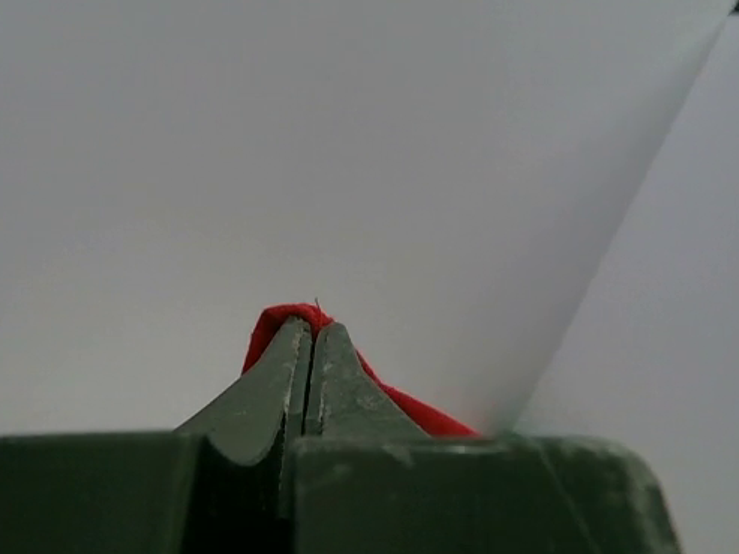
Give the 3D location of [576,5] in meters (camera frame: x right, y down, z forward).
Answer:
(0.298, -0.393, 0.845)

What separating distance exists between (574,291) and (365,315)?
1.417ft

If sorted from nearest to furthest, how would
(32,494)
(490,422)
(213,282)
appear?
(32,494), (213,282), (490,422)

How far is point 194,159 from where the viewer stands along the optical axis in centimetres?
73.9

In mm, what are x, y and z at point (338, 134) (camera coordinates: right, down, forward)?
(-44, -197, 800)

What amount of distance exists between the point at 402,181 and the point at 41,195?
0.486 meters

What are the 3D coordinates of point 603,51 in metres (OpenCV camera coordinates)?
(0.358, -0.346, 0.902)

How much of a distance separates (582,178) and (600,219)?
10.2 cm

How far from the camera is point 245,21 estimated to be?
26.93 inches

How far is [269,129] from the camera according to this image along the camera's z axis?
759mm

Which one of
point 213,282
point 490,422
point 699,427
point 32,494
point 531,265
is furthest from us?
point 490,422

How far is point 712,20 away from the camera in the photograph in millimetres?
947

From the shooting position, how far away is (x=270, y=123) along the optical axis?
0.755 meters

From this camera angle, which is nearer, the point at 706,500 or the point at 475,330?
the point at 706,500

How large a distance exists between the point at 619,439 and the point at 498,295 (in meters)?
0.323

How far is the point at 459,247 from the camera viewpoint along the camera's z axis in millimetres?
979

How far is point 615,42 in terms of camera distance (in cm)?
90.3

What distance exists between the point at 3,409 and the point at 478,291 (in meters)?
0.763

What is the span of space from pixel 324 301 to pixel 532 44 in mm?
492

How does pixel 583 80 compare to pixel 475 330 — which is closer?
pixel 583 80

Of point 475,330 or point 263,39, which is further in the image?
point 475,330

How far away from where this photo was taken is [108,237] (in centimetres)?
74.4

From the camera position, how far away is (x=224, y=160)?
755 millimetres
